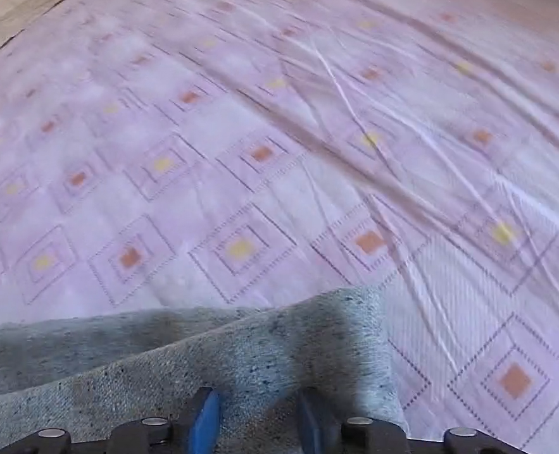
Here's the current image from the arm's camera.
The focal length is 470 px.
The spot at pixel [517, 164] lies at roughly 8 in from the camera.
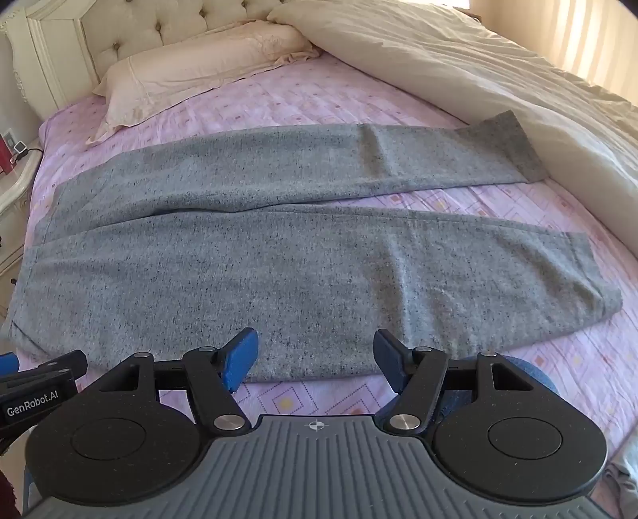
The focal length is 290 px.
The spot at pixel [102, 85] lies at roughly 26 in from the camera.
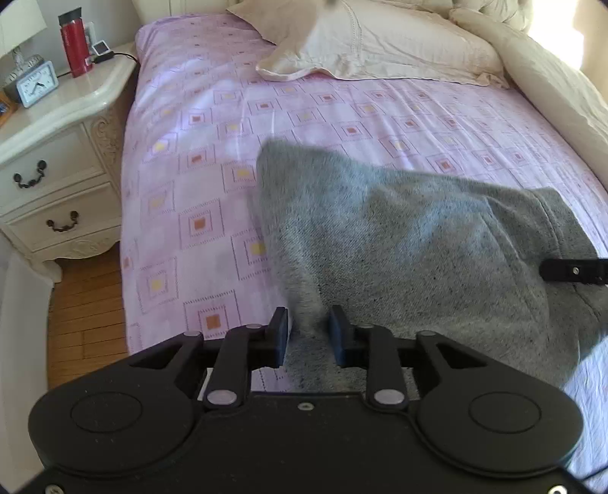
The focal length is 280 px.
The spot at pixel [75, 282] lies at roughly 30 in from the camera.
